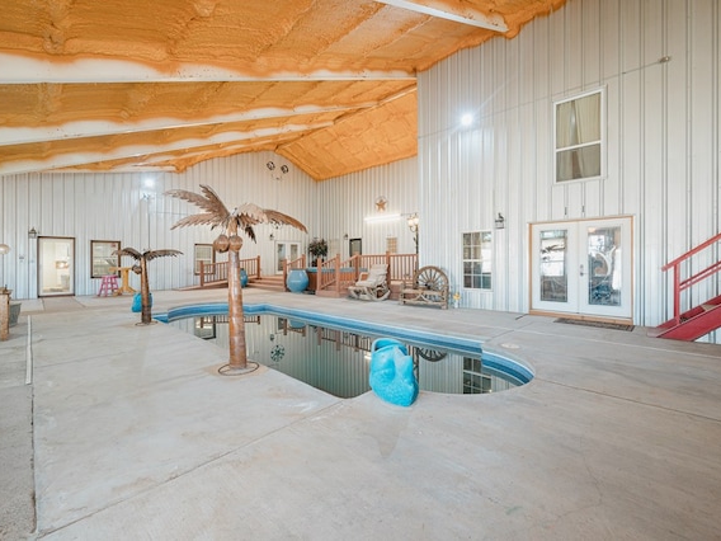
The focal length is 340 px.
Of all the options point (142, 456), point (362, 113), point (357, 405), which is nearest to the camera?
point (142, 456)

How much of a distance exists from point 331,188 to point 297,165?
7.48 ft

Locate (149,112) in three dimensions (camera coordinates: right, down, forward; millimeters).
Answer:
(-3886, -2901, 6046)

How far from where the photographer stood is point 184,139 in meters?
8.30

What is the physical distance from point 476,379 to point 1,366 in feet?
18.0

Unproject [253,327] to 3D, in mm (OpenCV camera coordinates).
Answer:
(-2420, 1269, 7471)

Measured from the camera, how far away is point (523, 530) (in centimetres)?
142

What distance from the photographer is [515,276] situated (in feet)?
23.9

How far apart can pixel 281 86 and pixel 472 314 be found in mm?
6082

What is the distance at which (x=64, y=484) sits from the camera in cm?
171

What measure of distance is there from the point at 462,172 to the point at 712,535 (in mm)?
7665

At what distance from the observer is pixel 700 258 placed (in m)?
5.30

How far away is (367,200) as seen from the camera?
15.9m

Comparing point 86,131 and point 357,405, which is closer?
point 357,405

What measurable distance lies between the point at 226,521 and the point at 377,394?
5.04ft

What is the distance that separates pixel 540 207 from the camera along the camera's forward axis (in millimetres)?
6956

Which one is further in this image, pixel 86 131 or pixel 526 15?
pixel 526 15

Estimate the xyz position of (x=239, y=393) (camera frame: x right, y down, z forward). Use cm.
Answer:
(-109, 110, 297)

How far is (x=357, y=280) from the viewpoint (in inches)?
451

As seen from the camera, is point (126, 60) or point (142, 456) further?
point (126, 60)

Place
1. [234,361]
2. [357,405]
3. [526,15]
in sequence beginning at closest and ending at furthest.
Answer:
[357,405], [234,361], [526,15]

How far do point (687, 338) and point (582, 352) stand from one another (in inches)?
70.7

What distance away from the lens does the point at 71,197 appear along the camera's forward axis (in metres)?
11.5
